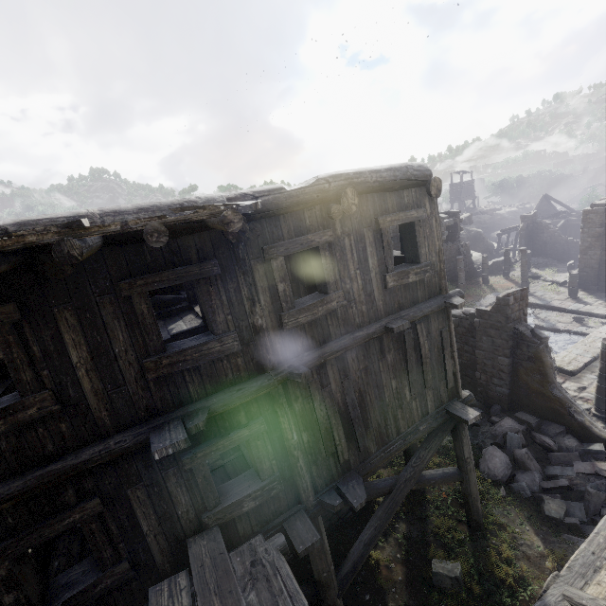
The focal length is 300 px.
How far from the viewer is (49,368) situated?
378 centimetres

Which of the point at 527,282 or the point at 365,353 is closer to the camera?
the point at 365,353

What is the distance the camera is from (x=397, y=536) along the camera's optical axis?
28.8 feet

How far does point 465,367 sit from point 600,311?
1418 cm

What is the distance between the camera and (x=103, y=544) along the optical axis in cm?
418

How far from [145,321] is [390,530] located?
935cm

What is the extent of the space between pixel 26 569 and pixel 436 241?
858 centimetres

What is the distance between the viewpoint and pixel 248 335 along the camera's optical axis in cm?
495

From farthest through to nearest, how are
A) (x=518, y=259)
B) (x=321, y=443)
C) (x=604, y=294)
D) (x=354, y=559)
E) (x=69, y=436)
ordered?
(x=518, y=259)
(x=604, y=294)
(x=354, y=559)
(x=321, y=443)
(x=69, y=436)

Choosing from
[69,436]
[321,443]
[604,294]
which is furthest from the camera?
[604,294]

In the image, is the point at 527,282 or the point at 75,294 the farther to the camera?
the point at 527,282

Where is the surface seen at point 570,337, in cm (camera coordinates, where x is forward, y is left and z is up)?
(1906, -1683, -217)

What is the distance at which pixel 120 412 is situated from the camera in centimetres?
418

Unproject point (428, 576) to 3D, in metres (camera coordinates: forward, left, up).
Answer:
(7.64, -3.17, -6.89)

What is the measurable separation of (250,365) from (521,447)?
1116 centimetres

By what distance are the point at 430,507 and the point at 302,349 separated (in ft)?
25.9

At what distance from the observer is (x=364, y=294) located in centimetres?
593

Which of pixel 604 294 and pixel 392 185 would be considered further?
pixel 604 294

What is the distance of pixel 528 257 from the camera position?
32.5 meters

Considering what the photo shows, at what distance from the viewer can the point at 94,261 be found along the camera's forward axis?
3.89 meters

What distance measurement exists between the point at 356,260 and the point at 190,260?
2974mm

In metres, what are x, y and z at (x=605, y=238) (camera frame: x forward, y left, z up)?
(23.36, -23.32, 5.00)

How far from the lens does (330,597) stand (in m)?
6.23
